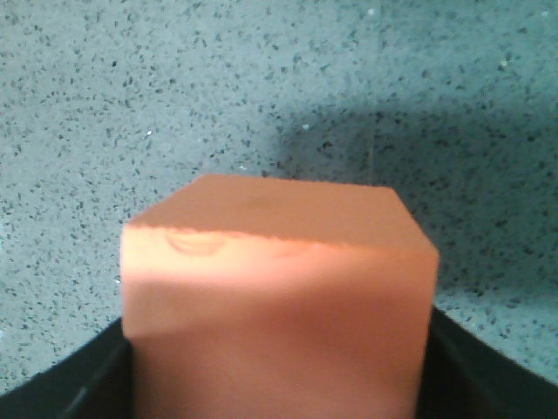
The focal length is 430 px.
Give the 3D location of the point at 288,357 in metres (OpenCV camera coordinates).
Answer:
(0.002, 0.029, 0.078)

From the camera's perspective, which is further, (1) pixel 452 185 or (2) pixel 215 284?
(1) pixel 452 185

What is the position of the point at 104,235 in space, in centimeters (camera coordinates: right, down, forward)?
(-7.7, 1.6, 19.4)

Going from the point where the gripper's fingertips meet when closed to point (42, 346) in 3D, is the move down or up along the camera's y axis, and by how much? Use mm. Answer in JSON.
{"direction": "down", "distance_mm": 38}

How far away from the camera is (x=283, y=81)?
0.563 ft

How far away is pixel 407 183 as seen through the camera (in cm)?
16.8

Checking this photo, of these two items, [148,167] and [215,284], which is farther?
[148,167]

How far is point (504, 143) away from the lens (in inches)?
6.32

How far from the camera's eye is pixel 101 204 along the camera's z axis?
0.192 meters

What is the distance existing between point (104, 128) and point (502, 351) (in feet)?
0.616

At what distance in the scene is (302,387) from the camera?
79mm

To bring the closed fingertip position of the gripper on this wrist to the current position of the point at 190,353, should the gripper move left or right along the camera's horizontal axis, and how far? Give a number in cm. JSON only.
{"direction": "left", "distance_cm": 1.9}

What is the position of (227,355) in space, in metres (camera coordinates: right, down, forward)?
(-0.009, 0.030, 0.082)

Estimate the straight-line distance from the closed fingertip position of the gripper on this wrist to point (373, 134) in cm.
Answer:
8.5

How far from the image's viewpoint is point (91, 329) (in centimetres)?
20.1

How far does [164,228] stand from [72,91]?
0.453 feet

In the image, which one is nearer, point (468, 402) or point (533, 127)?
point (468, 402)

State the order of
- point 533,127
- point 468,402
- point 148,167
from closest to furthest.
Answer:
point 468,402 < point 533,127 < point 148,167

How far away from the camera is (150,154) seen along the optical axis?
18.5 cm

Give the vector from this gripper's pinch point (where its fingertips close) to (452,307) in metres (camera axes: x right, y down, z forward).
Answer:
(0.067, 0.011, 0.055)

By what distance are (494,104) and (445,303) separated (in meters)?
0.078

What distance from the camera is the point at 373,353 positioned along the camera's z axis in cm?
7.7

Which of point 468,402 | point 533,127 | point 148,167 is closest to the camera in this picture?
point 468,402

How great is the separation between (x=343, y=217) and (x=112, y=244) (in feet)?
0.450

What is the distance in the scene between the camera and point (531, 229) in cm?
16.3

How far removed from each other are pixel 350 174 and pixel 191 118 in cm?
7.0

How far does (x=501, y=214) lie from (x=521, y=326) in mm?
45
